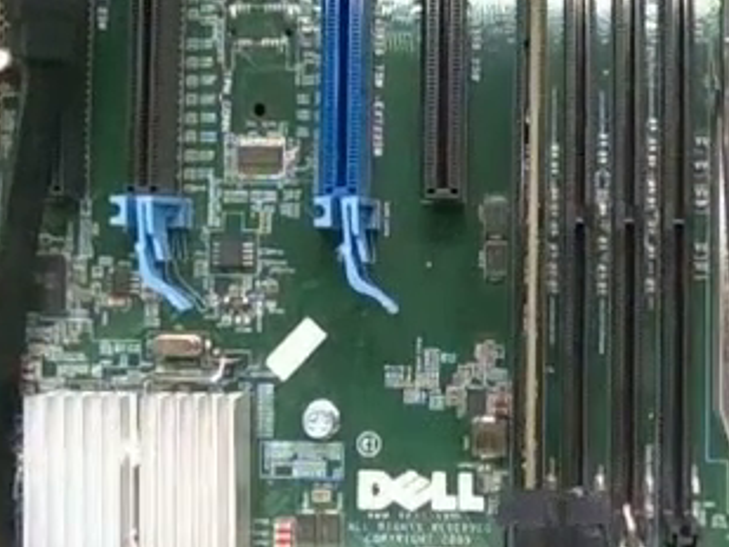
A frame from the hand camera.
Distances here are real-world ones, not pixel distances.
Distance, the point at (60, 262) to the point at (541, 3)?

118 mm.

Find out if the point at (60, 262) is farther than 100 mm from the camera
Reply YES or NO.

YES.

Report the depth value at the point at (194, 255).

207 mm.

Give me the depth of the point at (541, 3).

192 mm.

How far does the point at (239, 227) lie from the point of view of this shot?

206 mm.

